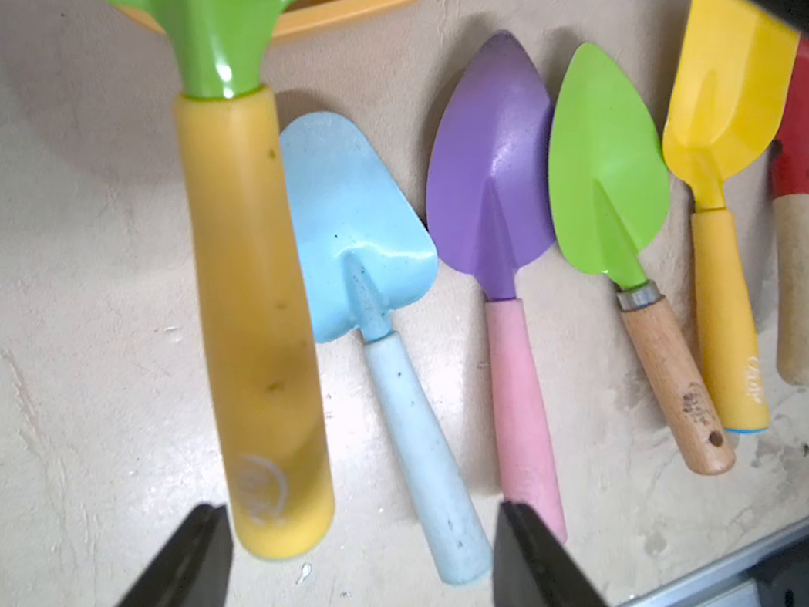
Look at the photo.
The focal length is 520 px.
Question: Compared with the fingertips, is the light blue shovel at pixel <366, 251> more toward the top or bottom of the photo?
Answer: top

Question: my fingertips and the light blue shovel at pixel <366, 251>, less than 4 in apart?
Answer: nope

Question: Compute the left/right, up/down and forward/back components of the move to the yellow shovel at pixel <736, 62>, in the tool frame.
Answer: right by 7.0 in, up by 1.8 in and forward by 7.6 in

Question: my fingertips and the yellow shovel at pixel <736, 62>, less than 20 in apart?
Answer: yep

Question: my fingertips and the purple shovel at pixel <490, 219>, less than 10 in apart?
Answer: yep

